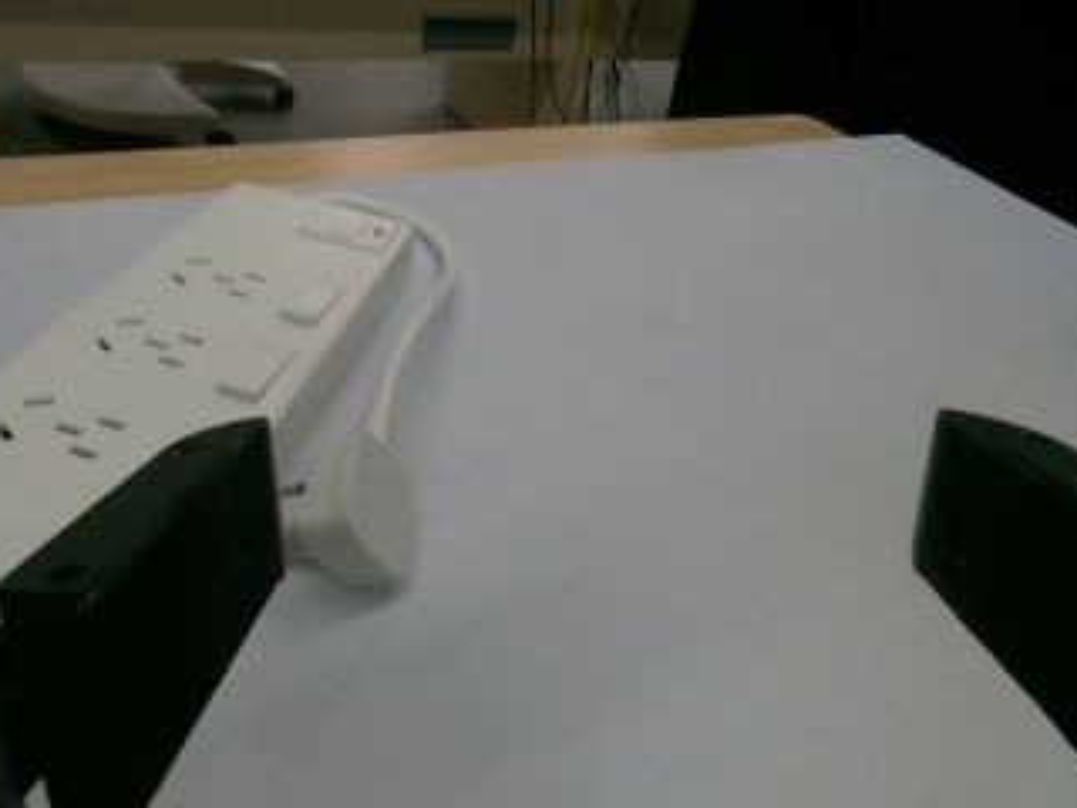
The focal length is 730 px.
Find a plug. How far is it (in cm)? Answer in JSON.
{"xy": [355, 506], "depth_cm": 19.8}
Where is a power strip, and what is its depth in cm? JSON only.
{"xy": [217, 341], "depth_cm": 25.0}
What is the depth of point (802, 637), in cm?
23.1
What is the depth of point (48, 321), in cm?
27.9
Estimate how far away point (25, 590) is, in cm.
6.0
